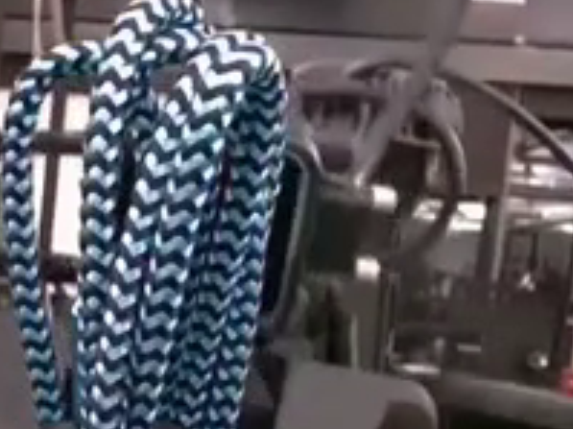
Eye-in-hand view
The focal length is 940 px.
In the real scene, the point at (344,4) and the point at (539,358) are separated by 183.9 centimetres, point to point.
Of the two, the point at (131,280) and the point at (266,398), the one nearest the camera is the point at (131,280).
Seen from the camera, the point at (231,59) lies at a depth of 10.0 centimetres.
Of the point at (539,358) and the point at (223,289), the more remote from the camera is the point at (539,358).
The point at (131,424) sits 9.4 centimetres from the camera.
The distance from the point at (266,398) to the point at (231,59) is 9.2 centimetres.
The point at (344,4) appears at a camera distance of 472.3 centimetres.
